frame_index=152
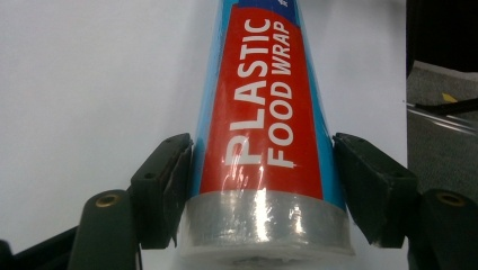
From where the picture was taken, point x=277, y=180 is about 3 in away.
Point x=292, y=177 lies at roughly 3 in from the camera.
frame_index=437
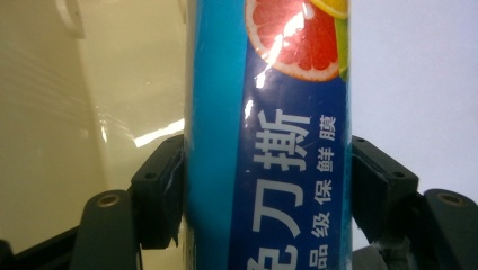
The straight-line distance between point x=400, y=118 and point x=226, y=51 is 15 in.
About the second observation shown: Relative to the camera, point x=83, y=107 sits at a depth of 11 in.
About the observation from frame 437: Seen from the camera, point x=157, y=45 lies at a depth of 12 in.
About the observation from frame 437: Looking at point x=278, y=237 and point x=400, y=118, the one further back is point x=400, y=118.
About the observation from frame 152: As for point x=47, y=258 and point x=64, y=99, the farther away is point x=64, y=99.
